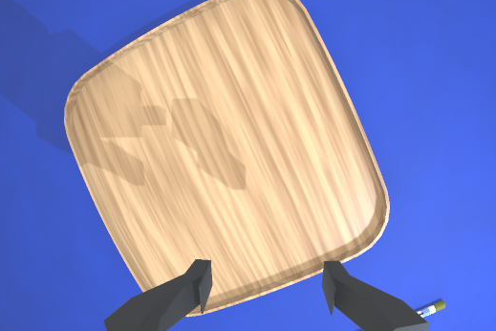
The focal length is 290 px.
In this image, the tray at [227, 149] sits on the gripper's left.
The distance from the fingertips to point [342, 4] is nine inches.
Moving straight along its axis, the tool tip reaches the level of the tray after three inches.
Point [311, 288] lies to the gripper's right.
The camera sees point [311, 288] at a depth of ten inches.
